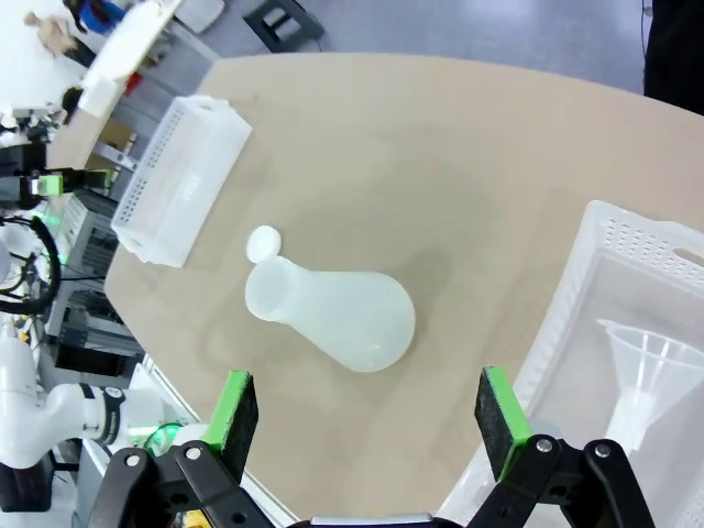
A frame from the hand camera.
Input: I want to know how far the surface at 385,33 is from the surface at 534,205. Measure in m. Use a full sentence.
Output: The 3D distance between the surface at 385,33 and the surface at 534,205 comes to 1.728 metres.
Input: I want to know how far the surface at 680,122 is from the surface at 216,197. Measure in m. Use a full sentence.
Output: The 3D distance between the surface at 680,122 and the surface at 216,197 comes to 0.666 metres.
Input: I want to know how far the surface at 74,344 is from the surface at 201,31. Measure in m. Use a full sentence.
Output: The 3D distance between the surface at 74,344 and the surface at 201,31 comes to 2.647 metres.
